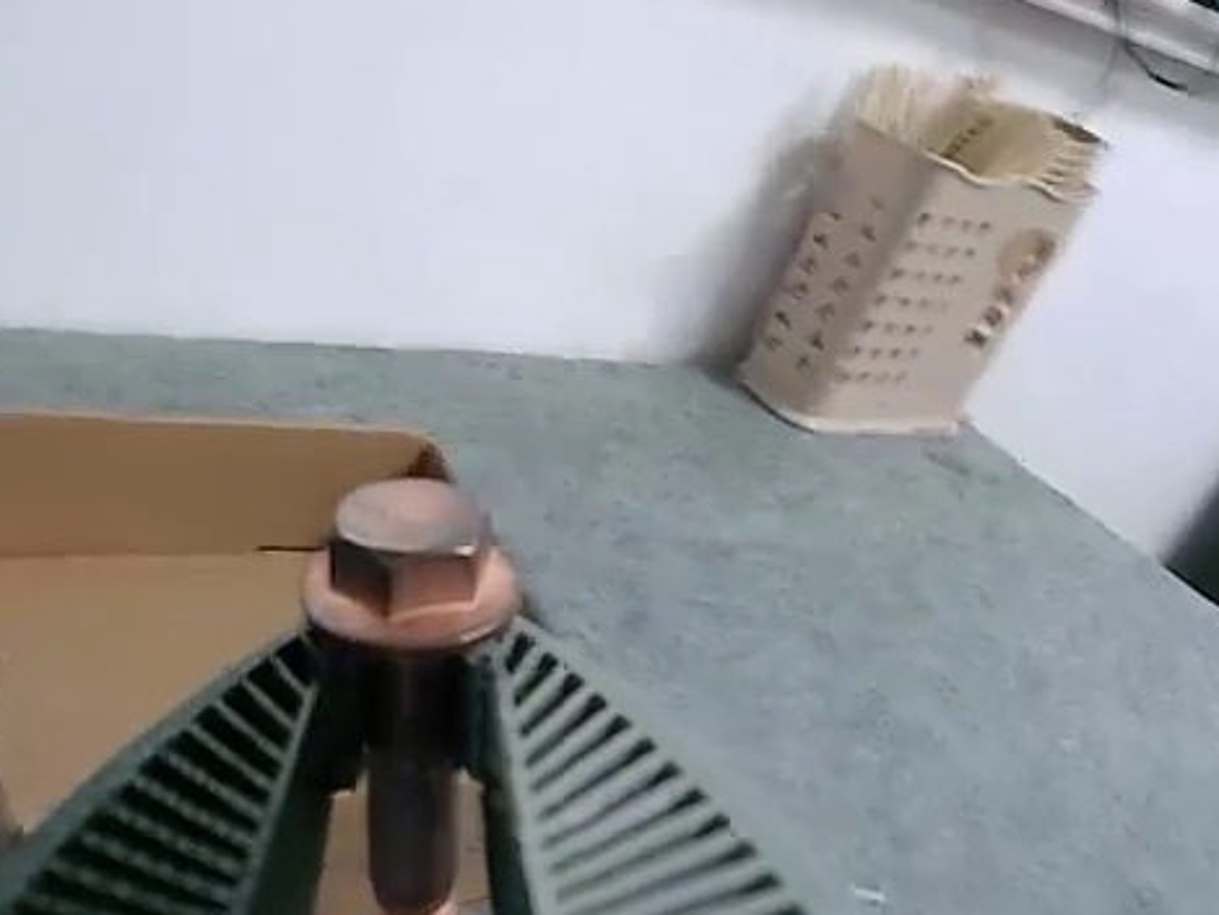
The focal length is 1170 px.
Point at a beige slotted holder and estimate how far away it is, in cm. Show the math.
Location: (955, 191)
Edges: (855, 431), (992, 93)
Size in the image = √((992 - 855)² + (431 - 93)²) = 365 px
True size ≈ 21.4 cm
Distance = focal length · true size / size in the image = 1170 · 21.4 / 365 = 68.6 cm
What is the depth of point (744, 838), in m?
0.09
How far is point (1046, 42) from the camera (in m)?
0.69
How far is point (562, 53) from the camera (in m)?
0.55
